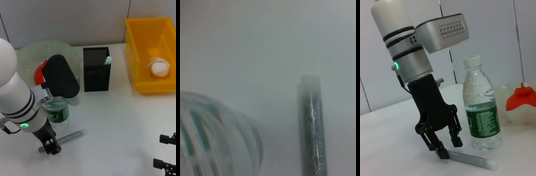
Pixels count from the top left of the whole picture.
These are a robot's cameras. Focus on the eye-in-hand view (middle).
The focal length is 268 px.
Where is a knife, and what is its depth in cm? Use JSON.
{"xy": [312, 128], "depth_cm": 20.7}
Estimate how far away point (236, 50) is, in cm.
22.6
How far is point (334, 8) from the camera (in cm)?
22.9
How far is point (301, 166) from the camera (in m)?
0.20
